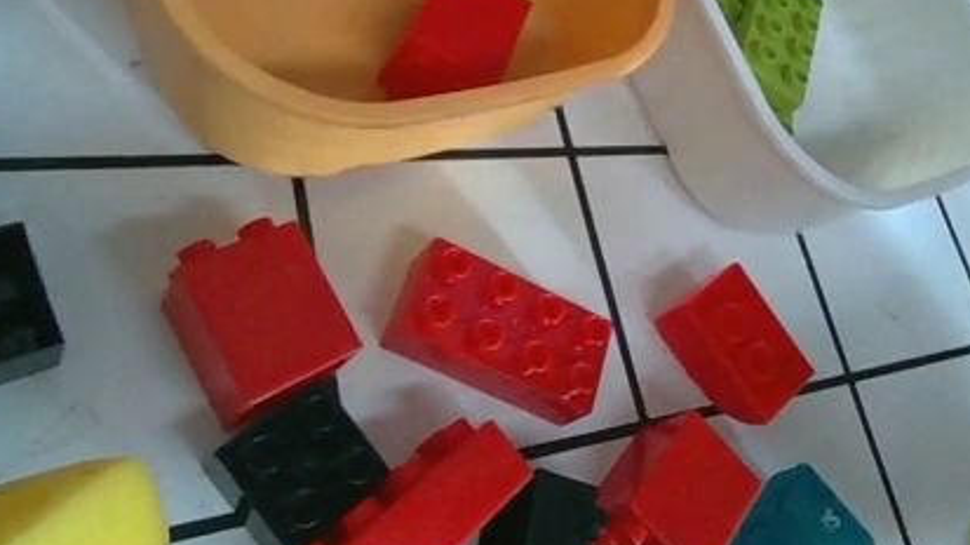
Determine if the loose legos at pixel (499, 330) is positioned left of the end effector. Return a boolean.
True

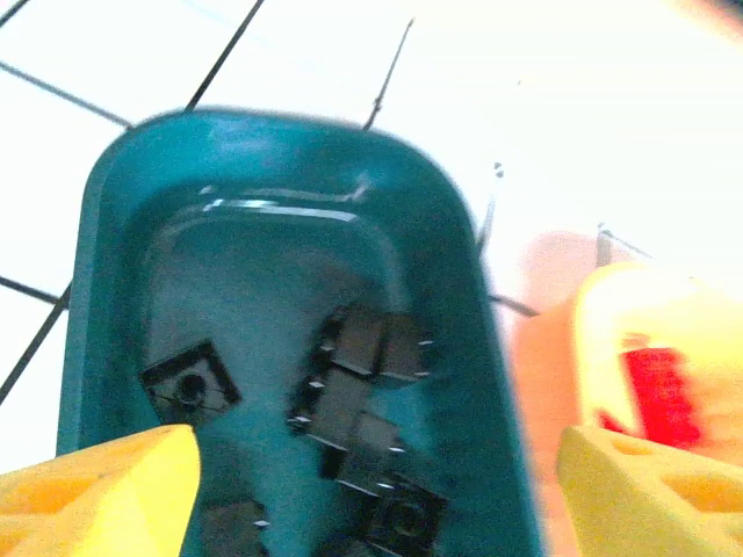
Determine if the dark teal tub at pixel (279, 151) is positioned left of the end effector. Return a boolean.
True

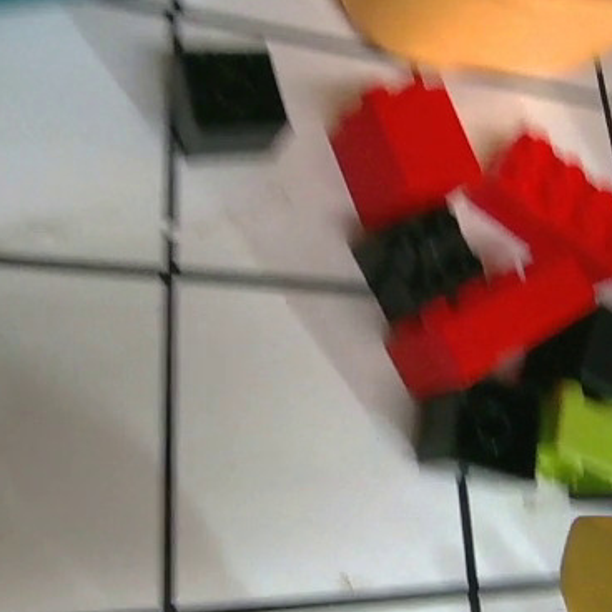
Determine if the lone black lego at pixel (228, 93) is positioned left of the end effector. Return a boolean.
True

